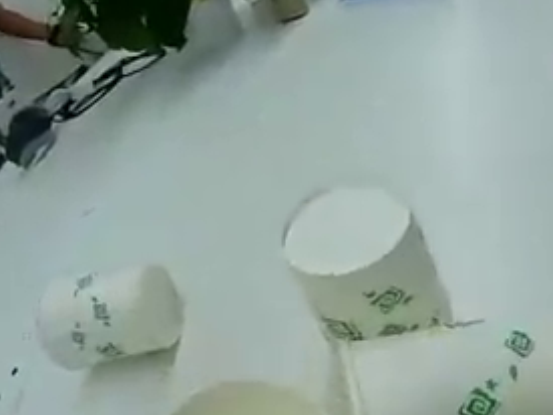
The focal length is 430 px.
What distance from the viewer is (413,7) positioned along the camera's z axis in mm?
527

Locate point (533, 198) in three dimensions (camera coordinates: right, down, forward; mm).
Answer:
(160, -9, 231)

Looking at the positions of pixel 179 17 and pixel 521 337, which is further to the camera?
pixel 179 17

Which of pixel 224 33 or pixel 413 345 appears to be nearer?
pixel 413 345

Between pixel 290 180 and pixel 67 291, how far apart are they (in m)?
0.191

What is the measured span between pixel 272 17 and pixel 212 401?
672 mm

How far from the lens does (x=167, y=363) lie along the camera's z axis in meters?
0.263

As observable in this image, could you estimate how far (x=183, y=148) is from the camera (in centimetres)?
47.3

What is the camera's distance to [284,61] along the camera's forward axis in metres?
0.538

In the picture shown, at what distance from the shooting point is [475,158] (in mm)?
277

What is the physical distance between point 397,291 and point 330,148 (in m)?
0.215

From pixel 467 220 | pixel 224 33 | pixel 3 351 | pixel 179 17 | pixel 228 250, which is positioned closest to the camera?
pixel 467 220

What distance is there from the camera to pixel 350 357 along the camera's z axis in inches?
5.57

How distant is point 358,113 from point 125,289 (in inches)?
9.83

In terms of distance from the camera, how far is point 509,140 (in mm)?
275

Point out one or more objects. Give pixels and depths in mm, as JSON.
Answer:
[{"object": "small tipped cup", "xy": [109, 313], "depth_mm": 243}, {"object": "upside-down cup", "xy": [364, 260], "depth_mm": 148}, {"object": "white table", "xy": [515, 109], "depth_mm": 295}]

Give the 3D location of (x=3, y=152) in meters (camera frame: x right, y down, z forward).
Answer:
(-1.951, -0.430, 2.547)

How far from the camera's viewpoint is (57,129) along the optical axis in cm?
86.5
